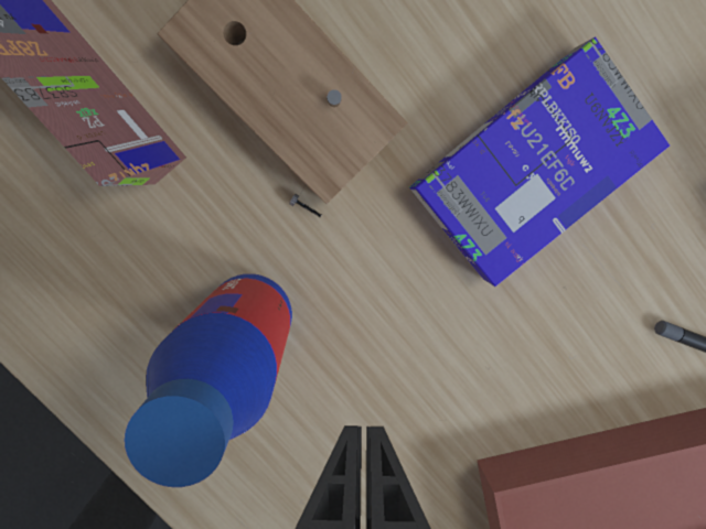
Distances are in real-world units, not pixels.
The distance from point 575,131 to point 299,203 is 152 millimetres.
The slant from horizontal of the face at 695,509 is 0°.
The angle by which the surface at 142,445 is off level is 0°.
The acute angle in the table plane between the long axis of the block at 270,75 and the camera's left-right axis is 45°.
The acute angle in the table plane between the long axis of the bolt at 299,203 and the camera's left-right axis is 31°.
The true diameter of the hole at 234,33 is 11 millimetres.
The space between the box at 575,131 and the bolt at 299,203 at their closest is 52 millimetres.
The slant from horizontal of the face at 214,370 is 68°.
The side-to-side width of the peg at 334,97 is 7 millimetres.
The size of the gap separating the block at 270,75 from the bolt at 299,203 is 7 millimetres.
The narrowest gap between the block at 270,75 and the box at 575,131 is 27 millimetres.
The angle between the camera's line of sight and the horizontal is 80°.
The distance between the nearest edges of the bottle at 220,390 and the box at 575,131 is 94 millimetres.
